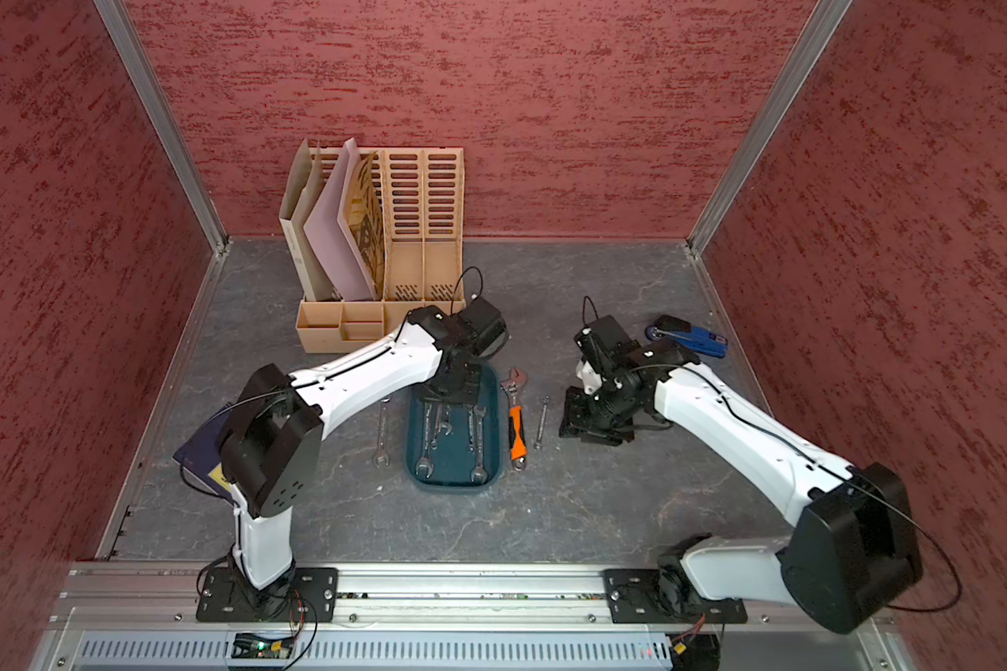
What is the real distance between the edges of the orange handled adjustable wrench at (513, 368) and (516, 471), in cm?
19.3
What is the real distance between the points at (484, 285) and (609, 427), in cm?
49.1
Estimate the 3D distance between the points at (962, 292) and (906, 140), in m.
0.228
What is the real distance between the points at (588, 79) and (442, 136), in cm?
30.0
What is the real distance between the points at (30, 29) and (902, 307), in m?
1.290
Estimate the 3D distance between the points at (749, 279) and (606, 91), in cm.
51.5
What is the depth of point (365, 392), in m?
0.537
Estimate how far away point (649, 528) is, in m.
0.827
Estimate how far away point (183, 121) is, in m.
1.018
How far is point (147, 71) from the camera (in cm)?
91.9
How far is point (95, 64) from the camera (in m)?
0.822
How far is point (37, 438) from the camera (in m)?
0.708
